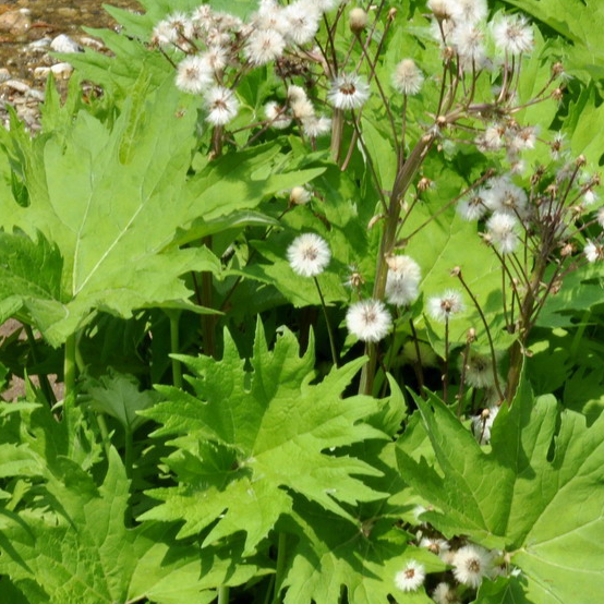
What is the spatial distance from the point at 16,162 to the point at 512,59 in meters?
0.90

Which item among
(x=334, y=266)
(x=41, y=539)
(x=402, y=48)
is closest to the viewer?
(x=41, y=539)

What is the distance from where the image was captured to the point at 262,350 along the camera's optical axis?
1.81 meters

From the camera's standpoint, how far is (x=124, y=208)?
77.7 inches

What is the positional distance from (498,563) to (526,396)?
0.25 meters

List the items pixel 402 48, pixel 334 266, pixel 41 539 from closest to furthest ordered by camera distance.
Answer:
pixel 41 539 → pixel 334 266 → pixel 402 48

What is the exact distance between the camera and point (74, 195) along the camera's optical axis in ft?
6.61

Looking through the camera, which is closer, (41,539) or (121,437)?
(41,539)

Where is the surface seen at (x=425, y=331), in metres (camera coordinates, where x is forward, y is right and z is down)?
(2.17, 0.22, 0.05)

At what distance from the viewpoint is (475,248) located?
2156 millimetres

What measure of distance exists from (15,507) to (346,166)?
31.7 inches

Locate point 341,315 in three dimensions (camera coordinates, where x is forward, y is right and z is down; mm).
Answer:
(2268, 75, 26)

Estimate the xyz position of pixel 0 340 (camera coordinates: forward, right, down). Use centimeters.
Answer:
(238, -60, 8)

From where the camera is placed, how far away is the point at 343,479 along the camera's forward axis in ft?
5.64

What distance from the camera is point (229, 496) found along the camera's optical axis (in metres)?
1.76

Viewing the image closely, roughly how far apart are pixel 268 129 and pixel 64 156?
20.9 inches

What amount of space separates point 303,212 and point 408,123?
39 cm

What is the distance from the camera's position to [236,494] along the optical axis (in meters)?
1.76

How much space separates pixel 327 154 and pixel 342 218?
127 millimetres

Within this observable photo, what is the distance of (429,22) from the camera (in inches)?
101

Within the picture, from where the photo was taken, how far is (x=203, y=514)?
1.75m

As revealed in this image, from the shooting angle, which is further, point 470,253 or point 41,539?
point 470,253

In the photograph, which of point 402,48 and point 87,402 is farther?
point 402,48
